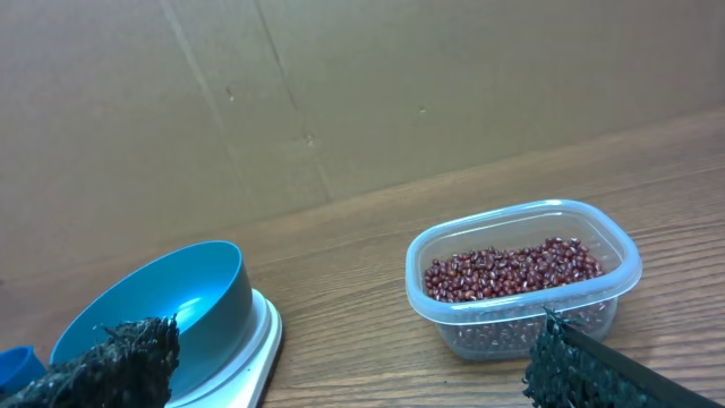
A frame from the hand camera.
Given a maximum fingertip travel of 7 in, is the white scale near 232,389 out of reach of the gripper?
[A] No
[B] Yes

B

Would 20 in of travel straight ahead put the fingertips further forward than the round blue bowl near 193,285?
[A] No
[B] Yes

B

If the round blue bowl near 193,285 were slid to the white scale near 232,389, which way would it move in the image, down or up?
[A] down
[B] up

A

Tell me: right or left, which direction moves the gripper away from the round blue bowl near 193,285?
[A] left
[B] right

B

